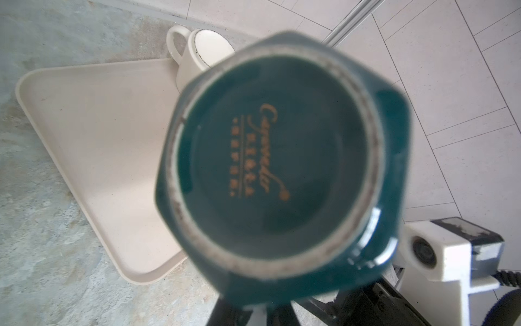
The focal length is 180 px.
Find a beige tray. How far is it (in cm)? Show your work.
Position in the image: (98, 110)
Edges: (95, 64), (110, 256)
Size in the image = √((110 - 95)² + (256 - 64)²) = 193 px
True size ≈ 23.8 cm
Distance from the camera = focal length · true size / size in the image = 180 · 23.8 / 193 = 22.2 cm
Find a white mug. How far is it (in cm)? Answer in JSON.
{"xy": [207, 49], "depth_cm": 26.2}
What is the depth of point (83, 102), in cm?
23.4
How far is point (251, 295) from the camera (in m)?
0.07
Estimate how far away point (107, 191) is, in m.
0.22
